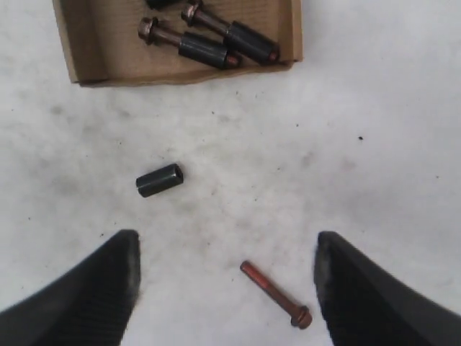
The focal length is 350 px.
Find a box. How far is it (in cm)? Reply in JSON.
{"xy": [106, 53], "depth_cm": 27.6}
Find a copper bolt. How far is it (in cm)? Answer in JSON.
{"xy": [301, 318], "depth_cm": 30.5}
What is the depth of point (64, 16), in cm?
23.4
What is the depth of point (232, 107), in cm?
28.1
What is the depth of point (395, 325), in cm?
6.9
